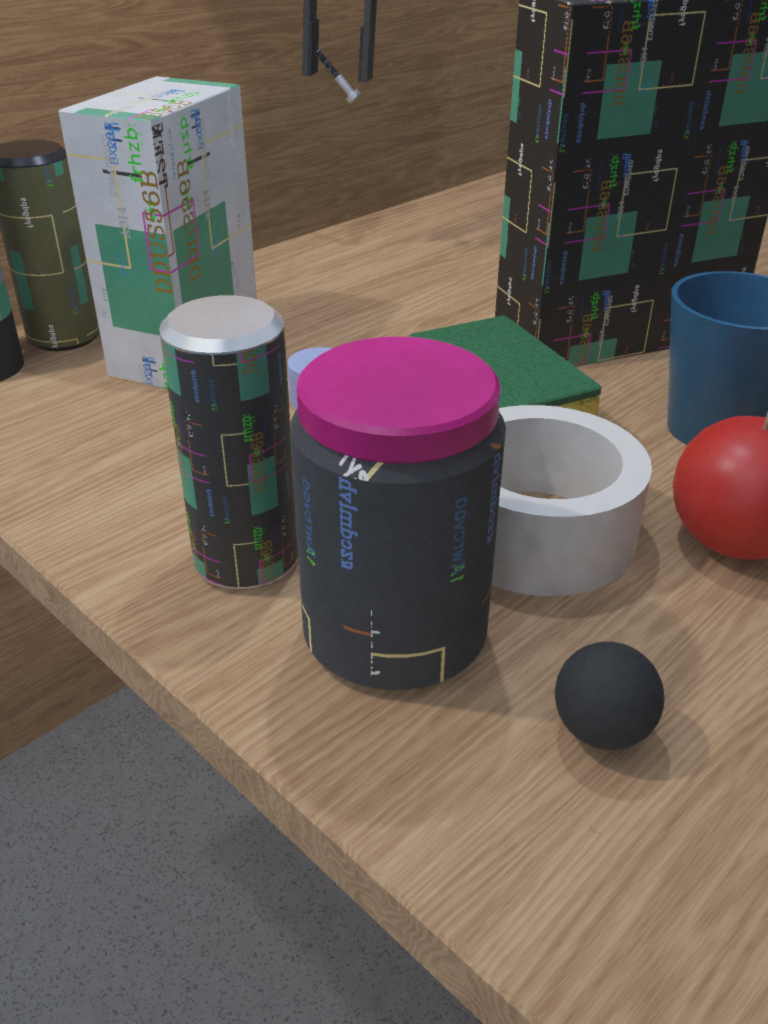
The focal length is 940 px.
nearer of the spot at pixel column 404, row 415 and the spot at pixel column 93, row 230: The spot at pixel column 404, row 415
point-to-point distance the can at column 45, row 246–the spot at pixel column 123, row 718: 0.821 m
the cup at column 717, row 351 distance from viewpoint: 0.523 m
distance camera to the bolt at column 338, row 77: 0.715 m
